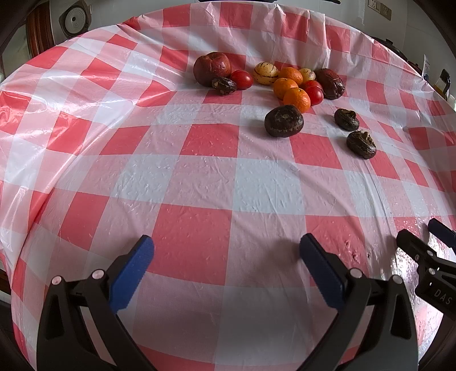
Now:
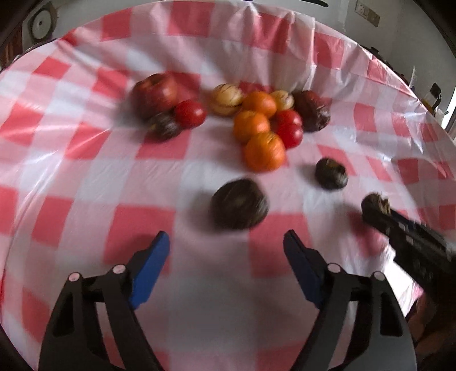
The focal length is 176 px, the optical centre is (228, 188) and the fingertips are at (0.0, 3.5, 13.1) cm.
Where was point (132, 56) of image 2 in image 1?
[192, 39]
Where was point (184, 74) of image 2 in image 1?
[233, 54]
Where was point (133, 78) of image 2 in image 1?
[193, 56]
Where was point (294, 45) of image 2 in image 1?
[312, 35]
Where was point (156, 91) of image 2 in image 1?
[215, 62]
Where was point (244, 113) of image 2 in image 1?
[280, 78]
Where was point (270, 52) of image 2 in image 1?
[295, 40]
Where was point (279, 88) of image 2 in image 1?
[304, 67]
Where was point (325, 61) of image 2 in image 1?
[337, 46]
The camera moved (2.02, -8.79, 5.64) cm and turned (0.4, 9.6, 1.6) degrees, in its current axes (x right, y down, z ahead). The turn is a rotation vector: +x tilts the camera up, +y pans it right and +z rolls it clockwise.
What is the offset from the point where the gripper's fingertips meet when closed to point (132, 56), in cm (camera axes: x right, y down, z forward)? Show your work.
In image 1: (192, 39)
Lens distortion: too large to triangulate
Depth ≈ 16.6 cm
Right of the camera ≈ -13.4 cm
Down from the camera ≈ -18.5 cm
Offset = (right, down, depth) - fingertips = (-13.4, -18.5, 16.6) - (0.0, 3.5, 13.1) = (-13.4, -22.0, 3.5) cm
Between the fingers? no
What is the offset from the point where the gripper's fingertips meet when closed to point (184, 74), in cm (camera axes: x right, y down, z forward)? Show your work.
In image 1: (233, 54)
Lens distortion: too large to triangulate
Depth ≈ 20.0 cm
Right of the camera ≈ -6.0 cm
Down from the camera ≈ -15.7 cm
Offset = (right, down, depth) - fingertips = (-6.0, -15.7, 20.0) - (0.0, 3.5, 13.1) = (-6.0, -19.2, 6.9) cm
Between the fingers? no
